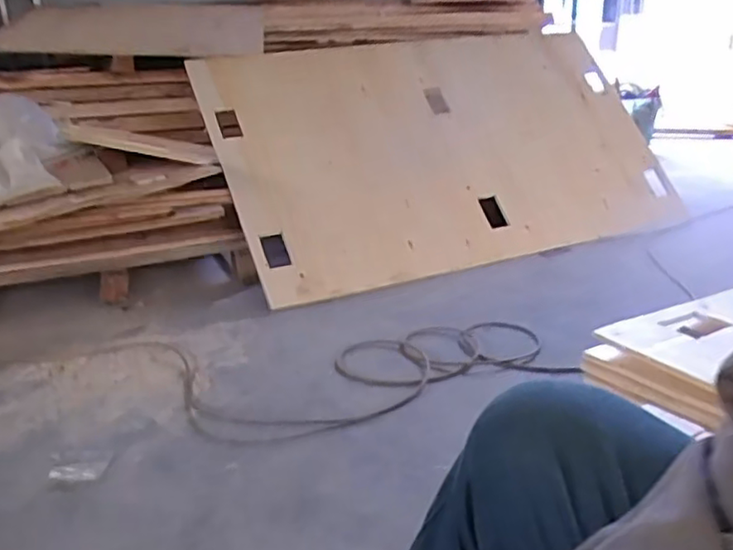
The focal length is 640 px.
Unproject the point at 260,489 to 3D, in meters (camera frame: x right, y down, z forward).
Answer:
(-0.207, 0.419, 1.252)

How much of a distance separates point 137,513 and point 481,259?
1648 millimetres

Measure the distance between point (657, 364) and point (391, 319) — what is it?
0.852m

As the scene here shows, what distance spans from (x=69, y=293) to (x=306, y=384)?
1216 mm

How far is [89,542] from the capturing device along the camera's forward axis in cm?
112.1

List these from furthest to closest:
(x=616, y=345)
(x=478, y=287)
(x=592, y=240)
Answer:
1. (x=592, y=240)
2. (x=478, y=287)
3. (x=616, y=345)

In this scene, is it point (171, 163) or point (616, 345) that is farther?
point (171, 163)

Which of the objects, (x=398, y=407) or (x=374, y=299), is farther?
(x=374, y=299)

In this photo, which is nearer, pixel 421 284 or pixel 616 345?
pixel 616 345

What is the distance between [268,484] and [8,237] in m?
1.231

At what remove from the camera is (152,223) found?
7.048 feet

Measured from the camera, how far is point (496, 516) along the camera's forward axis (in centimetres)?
51.3

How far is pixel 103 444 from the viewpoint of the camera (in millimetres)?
1384

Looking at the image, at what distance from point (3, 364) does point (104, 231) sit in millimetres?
529

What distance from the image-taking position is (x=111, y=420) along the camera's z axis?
4.805ft

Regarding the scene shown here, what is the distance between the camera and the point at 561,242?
2681mm

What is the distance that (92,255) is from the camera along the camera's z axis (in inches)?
84.34

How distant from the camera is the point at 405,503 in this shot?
3.963ft

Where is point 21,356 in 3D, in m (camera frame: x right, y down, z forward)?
(-0.978, 0.232, 1.798)

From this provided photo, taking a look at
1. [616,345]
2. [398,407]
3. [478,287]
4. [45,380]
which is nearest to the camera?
[616,345]

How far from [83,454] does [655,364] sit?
1191 mm

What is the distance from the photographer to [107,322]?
204.8 centimetres

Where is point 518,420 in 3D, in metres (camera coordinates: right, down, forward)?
(0.119, 0.115, 0.514)
